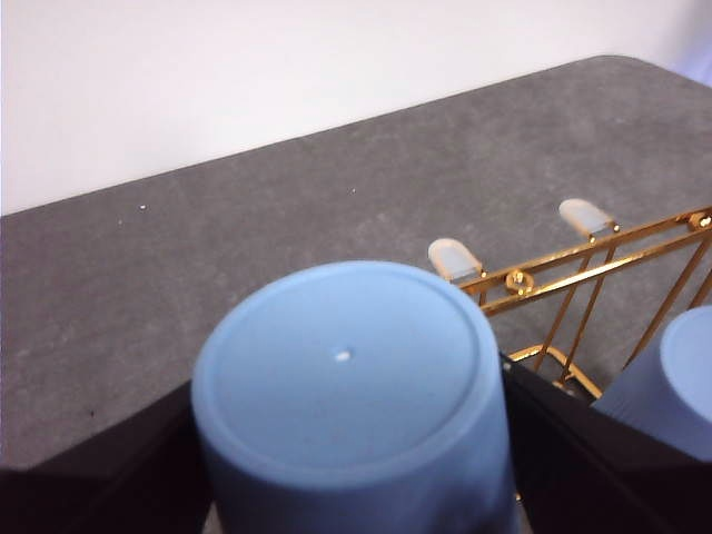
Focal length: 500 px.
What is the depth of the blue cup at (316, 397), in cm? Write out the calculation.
Physical size ~ 5.6 cm
Edge pixels: (193, 397), (503, 397)
Size in pixels = 503 - 193 = 310 px
Distance = focal length * physical size / size in pixels = 500 * 5.6 / 310 = 9.0 cm
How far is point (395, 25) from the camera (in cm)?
58.9
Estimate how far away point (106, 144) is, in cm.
52.3
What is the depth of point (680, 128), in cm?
62.1
